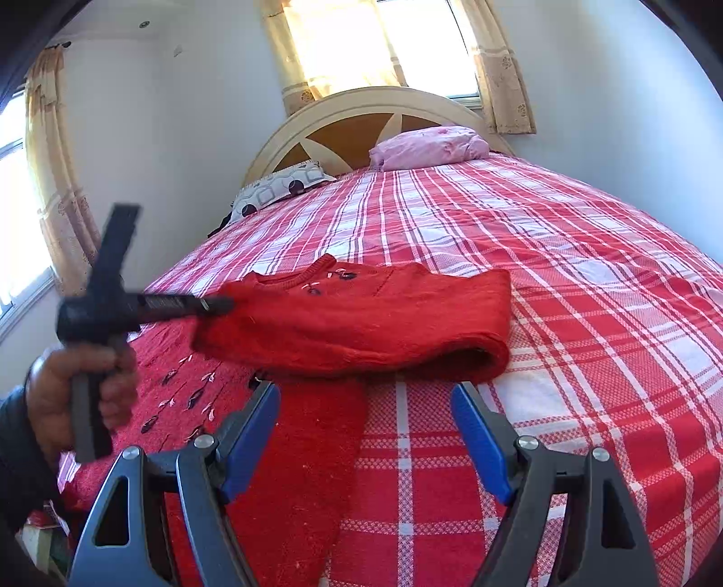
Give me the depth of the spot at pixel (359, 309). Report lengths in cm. 24.2
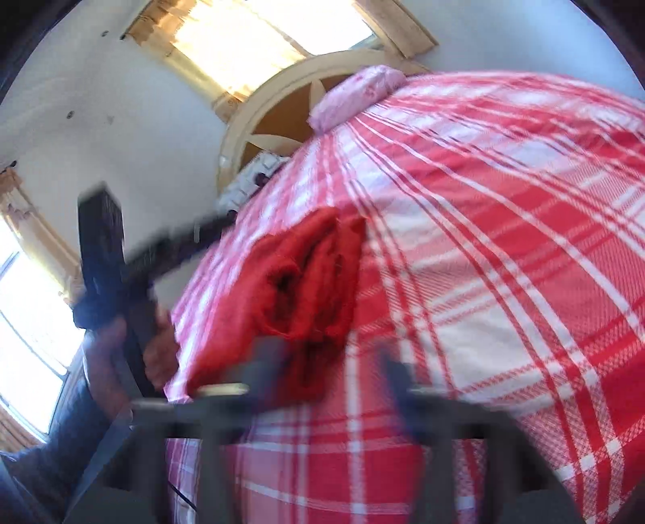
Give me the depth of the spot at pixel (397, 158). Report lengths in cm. 36.5
